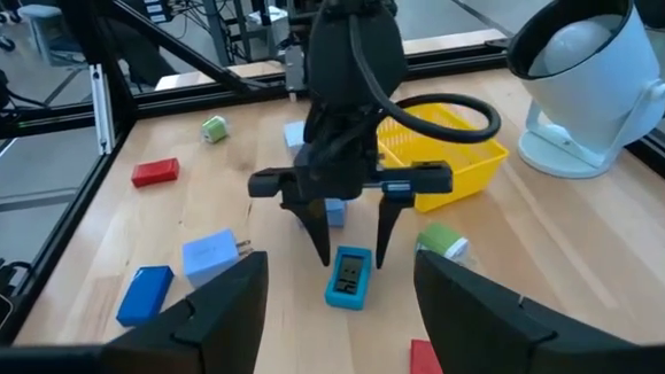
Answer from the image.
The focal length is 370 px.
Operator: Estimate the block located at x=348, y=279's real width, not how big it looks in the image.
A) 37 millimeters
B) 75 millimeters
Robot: A
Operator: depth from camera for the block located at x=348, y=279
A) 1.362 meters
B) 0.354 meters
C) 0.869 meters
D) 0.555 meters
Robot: B
